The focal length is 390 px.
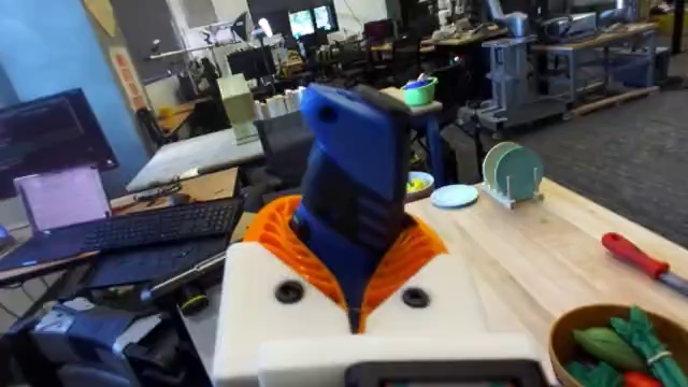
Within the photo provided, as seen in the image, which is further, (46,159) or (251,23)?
(251,23)

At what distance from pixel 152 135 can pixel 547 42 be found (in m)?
4.02

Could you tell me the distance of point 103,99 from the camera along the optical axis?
2770 millimetres

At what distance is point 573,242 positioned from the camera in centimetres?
71.5

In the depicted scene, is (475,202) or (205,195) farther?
(205,195)

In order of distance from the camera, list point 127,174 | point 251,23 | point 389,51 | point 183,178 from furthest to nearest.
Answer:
1. point 251,23
2. point 389,51
3. point 127,174
4. point 183,178

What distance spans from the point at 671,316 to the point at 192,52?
609.0 cm

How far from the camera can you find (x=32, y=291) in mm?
2387

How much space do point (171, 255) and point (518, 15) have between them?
13.539 feet

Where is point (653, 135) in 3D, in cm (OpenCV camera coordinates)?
(248.3, -42.4, 320.4)

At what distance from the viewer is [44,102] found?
1610 mm

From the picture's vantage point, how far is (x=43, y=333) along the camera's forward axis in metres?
0.46

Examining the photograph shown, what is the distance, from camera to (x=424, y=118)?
2360 mm

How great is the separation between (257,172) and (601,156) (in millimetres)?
2649

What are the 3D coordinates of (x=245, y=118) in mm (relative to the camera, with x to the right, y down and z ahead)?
(-670, -449, 2555)

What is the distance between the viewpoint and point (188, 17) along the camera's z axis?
18.321ft

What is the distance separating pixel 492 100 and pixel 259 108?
104.82 inches

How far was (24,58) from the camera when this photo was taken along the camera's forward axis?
2.58 m

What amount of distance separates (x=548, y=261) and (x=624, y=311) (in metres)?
0.25

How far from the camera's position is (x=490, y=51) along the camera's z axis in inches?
156.77

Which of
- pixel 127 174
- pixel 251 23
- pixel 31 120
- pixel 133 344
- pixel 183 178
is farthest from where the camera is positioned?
pixel 251 23

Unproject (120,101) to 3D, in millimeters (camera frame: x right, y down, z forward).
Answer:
(-1623, -615, 2798)

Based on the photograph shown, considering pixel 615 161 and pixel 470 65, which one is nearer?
pixel 615 161
